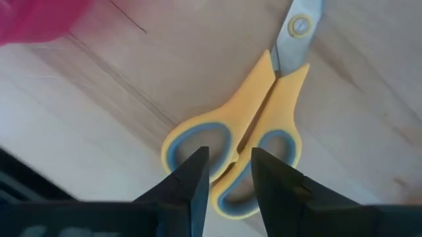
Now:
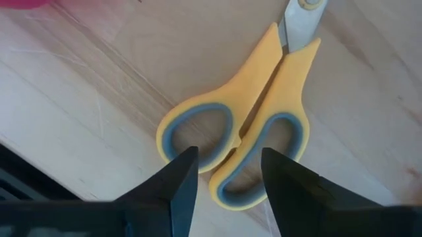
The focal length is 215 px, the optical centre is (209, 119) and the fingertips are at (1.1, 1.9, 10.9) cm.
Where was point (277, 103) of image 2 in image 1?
[271, 122]
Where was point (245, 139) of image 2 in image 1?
[242, 155]
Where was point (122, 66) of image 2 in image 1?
[128, 89]
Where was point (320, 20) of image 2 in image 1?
[309, 46]
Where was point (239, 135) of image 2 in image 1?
[237, 151]
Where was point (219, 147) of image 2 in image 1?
[219, 161]
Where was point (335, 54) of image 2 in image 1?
[324, 77]
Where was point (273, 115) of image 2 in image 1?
[268, 132]
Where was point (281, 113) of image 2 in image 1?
[275, 131]
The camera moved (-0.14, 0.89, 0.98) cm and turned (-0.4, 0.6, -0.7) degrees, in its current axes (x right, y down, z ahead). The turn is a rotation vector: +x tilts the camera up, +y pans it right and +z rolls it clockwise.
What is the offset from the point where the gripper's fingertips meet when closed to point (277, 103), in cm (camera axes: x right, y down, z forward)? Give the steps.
Same point in image 1: (271, 122)
Lens distortion: small
Without the rotation = (271, 122) rotated by (0.4, -0.6, 0.7) degrees = (269, 121)
Shift in y = 121 - 103 = 18 px
Pixels from centre = 121 - 119 = 2 px
Depth = (focal length * move down - pixels from centre * move ahead) / shift = (215 * 0.89 - 2 * 0.98) / 18 = (191.35 - 1.96) / 18 = 189.39 / 18 = 10.5 cm
Right of the camera = (x - centre x) * depth / focal length = (277 - 209) * 10.5 / 215 = 3.3 cm
Down from the camera = (y - centre y) * depth / focal length = (103 - 119) * 10.5 / 215 = -0.8 cm
From the fingertips = (right, down, depth) - fingertips = (3.3, -0.8, 10.5) - (1.1, 1.9, 10.9) = (2.2, -2.7, -0.4) cm
If I closed now, would that point be between the fingertips? no
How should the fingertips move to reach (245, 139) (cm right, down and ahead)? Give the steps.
Same point in image 1: (242, 155)
Lens distortion: small
Without the rotation = (242, 155) rotated by (0.4, -0.6, 0.7) degrees = (239, 154)
Shift in y = 154 - 139 = 15 px
Pixels from centre = 154 - 119 = 35 px
Depth = (focal length * move down - pixels from centre * move ahead) / shift = (215 * 0.89 - 35 * 0.98) / 15 = (191.35 - 34.3) / 15 = 157.05 / 15 = 10.5 cm
Right of the camera = (x - centre x) * depth / focal length = (245 - 209) * 10.5 / 215 = 1.8 cm
Down from the camera = (y - centre y) * depth / focal length = (139 - 119) * 10.5 / 215 = 1.0 cm
From the fingertips = (right, down, depth) - fingertips = (1.8, 1.0, 10.5) - (1.1, 1.9, 10.9) = (0.7, -0.9, -0.4) cm
If I closed now, would that point be between the fingertips? yes
